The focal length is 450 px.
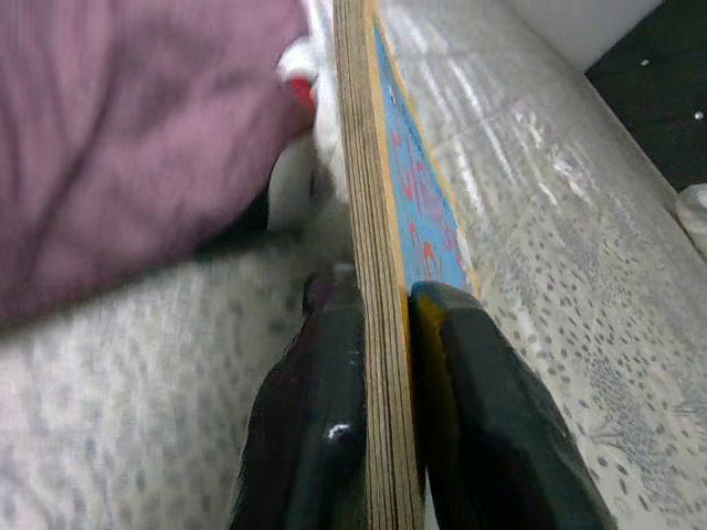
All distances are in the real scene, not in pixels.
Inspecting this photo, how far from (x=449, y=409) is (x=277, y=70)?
15.6cm

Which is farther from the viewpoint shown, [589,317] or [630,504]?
[589,317]

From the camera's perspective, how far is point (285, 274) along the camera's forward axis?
0.578 ft

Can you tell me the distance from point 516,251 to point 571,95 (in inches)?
25.57

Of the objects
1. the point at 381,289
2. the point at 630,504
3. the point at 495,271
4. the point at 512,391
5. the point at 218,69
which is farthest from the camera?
the point at 495,271

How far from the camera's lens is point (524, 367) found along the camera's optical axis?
0.068 metres

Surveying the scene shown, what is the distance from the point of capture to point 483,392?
0.203 ft

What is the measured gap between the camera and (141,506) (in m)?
0.108

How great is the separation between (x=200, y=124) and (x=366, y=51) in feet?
0.176

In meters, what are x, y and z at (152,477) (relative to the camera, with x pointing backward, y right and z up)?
(-0.114, -0.052, -0.054)

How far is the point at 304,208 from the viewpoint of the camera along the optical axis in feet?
0.623

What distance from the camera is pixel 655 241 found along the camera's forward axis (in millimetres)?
554

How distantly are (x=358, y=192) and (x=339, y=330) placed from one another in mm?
39

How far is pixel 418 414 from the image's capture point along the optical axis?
0.246ft

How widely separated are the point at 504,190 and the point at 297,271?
0.748ft

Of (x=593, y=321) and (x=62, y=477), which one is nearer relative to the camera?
(x=62, y=477)

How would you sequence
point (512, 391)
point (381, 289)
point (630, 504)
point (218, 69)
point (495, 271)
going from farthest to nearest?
point (495, 271)
point (630, 504)
point (218, 69)
point (381, 289)
point (512, 391)

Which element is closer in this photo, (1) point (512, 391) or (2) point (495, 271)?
(1) point (512, 391)

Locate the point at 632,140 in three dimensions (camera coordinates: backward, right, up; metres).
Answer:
(-0.983, 0.605, 0.271)

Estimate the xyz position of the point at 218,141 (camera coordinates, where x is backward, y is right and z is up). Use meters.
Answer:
(-0.138, -0.043, 0.038)

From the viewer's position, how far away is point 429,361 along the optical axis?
0.244 feet

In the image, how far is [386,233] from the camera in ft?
0.303

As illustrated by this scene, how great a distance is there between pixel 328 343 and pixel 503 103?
50.6 centimetres
